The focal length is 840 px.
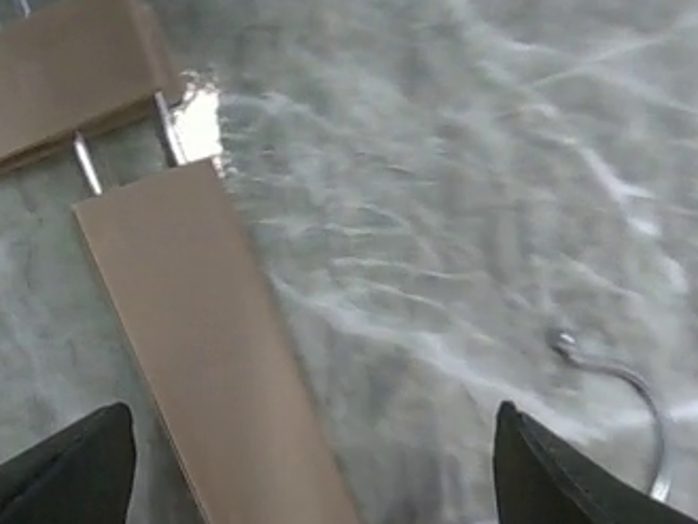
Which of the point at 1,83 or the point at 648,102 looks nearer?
the point at 1,83

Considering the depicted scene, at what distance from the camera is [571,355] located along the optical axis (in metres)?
0.193

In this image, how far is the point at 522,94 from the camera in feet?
0.615

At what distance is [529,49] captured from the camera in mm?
188

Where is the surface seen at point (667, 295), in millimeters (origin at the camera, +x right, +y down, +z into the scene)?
(75, 8, 198)

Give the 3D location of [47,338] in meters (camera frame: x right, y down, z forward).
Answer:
(-0.060, 0.015, 0.165)

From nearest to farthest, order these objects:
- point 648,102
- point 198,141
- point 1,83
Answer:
point 1,83, point 198,141, point 648,102

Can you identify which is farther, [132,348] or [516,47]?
[516,47]

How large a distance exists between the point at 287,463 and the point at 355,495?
2.0 cm

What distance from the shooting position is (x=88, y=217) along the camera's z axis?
0.159 metres

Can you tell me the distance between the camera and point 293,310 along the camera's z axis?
0.580 feet

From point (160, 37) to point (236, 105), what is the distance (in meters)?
0.020

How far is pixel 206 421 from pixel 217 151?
5.5 centimetres

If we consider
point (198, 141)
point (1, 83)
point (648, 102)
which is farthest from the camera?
point (648, 102)

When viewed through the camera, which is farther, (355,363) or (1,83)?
(355,363)

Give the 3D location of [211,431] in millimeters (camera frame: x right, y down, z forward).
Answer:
(-28, 34, 164)

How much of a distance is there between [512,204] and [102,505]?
0.108 meters

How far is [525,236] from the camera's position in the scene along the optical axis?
0.620ft

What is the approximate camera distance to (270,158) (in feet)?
0.573

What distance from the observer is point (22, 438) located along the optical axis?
0.539 ft

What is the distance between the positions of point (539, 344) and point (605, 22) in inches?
2.91

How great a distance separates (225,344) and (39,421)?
0.041 m

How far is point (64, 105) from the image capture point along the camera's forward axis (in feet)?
0.476
